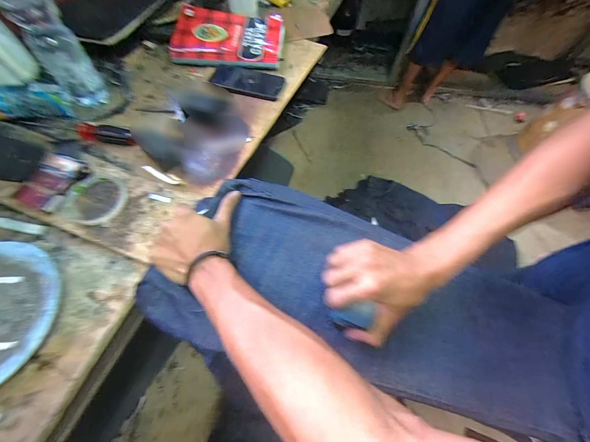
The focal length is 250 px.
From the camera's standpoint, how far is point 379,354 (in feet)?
1.076

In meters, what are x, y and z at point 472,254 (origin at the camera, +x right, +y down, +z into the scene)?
(0.207, 0.039, 0.294)

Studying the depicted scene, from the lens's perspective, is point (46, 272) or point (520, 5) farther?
point (520, 5)

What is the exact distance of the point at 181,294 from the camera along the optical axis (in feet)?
1.086

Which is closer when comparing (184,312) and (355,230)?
(184,312)

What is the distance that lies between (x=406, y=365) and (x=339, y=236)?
19.3 centimetres

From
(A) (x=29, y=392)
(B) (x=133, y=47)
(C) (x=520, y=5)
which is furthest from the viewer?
(C) (x=520, y=5)

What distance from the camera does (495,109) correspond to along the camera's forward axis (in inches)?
68.79

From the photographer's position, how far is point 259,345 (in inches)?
8.17

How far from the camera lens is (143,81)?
21.97 inches

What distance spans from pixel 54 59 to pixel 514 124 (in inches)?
88.59

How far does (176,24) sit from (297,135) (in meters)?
0.952

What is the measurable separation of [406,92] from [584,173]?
5.538 ft

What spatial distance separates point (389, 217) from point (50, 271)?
3.462 ft

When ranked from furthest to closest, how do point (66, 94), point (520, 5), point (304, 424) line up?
point (520, 5) → point (66, 94) → point (304, 424)

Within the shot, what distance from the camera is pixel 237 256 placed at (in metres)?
0.367

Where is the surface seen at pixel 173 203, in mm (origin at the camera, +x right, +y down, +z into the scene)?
(-198, -28, 411)

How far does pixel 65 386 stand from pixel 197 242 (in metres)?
0.234

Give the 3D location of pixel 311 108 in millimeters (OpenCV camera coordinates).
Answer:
(107, -726, 1618)

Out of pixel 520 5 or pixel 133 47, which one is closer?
pixel 133 47

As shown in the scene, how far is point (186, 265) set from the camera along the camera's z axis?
1.050 feet

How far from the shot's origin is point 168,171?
0.448 m

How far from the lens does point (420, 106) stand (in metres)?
1.717
